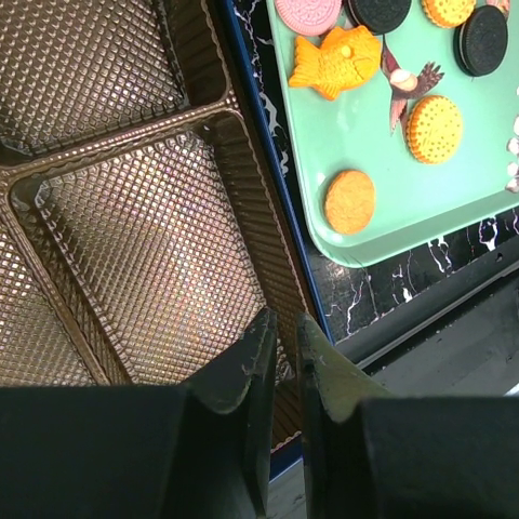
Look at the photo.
Prompt: How far should you strafe to line up with the black cookie near (480, 43)?
a) 135 millimetres to the left b) 135 millimetres to the right
Response: b) 135 millimetres to the right

Prompt: how far ahead along the gripper direction is the black cookie near (480, 43)
a) 235 millimetres b) 114 millimetres c) 55 millimetres
Response: a) 235 millimetres

Prompt: How far must I translate sideways so my jaws align with the mint-green tray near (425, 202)?
a) 104 millimetres to the left b) 104 millimetres to the right
Response: b) 104 millimetres to the right

Prompt: remaining end effector advance to the mint-green tray?
a) 260 millimetres b) 168 millimetres c) 108 millimetres d) 404 millimetres
Response: b) 168 millimetres

